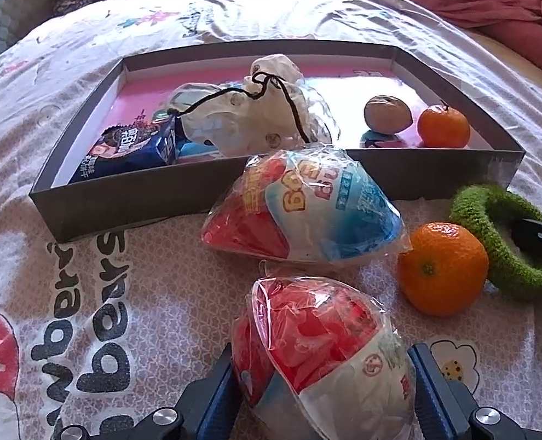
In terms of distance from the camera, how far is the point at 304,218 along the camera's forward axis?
4.54 inches

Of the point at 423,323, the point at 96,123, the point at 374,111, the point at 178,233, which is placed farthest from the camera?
the point at 96,123

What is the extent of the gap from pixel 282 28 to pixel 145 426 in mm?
505

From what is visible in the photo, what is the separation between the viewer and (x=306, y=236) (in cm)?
11.6

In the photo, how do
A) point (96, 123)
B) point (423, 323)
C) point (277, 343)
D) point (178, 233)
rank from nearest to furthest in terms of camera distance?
1. point (277, 343)
2. point (423, 323)
3. point (178, 233)
4. point (96, 123)

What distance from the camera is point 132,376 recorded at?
112mm

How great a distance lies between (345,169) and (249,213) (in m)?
0.04

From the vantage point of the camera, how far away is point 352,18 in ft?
1.68

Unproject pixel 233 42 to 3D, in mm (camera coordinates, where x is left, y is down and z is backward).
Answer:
(45, -183, -316)

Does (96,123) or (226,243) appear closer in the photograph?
(226,243)

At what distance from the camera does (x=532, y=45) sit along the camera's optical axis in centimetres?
53.5

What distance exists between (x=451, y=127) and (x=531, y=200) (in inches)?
3.18

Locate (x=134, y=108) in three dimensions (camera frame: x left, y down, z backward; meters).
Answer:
(0.121, -0.099, -0.270)

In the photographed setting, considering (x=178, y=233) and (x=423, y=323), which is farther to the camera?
(x=178, y=233)

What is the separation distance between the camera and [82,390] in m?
0.11

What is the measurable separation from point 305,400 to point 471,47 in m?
0.59

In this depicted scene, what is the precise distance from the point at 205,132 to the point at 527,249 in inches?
7.41

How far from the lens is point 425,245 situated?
5.00 inches

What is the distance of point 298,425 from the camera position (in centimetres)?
7.4

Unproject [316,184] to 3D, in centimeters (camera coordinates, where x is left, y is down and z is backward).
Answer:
(-1.5, -1.2, -11.6)

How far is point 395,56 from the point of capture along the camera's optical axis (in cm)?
33.4

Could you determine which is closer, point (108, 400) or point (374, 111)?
point (108, 400)
